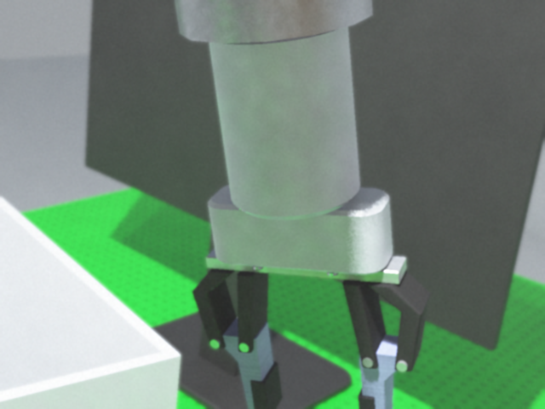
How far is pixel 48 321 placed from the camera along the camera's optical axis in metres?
0.618

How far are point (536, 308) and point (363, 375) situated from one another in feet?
2.813

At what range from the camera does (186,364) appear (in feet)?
2.895

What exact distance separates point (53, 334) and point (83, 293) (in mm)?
72

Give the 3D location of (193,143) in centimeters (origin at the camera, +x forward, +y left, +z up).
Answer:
(89.1, 8.5, 6.6)

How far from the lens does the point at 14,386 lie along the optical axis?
2.281 feet

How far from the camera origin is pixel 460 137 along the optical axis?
673mm

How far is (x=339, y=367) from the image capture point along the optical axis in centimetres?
91.3

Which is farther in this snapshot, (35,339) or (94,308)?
(35,339)

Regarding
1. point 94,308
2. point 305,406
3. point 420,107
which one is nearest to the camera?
point 94,308

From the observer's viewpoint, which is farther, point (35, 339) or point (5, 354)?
point (5, 354)

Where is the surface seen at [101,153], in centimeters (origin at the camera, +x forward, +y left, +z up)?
(100.6, 20.8, 6.2)

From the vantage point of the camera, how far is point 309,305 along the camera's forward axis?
1.078 metres

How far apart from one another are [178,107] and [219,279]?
55.1 cm

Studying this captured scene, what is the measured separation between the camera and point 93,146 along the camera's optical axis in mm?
1016

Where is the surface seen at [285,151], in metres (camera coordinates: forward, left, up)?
(0.314, -0.005, 0.020)

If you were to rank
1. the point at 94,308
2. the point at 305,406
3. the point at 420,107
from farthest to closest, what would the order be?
the point at 305,406
the point at 420,107
the point at 94,308

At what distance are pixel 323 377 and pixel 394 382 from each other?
0.086m

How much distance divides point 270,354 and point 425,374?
0.584m

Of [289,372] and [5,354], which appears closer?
[5,354]

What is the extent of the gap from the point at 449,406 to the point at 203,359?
0.881 feet

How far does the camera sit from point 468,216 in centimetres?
67.9

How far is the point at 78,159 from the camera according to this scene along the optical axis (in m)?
3.670
